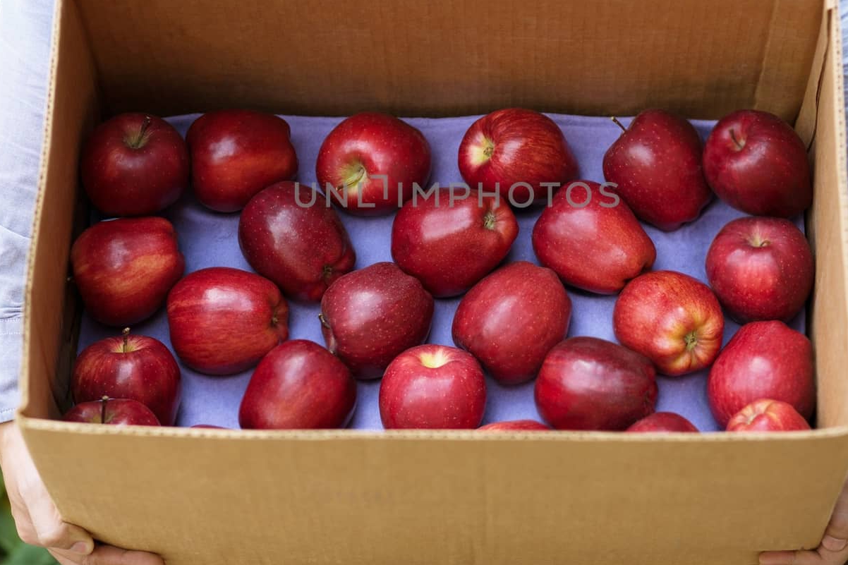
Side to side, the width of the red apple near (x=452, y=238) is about 8cm.
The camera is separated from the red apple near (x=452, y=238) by 93cm.
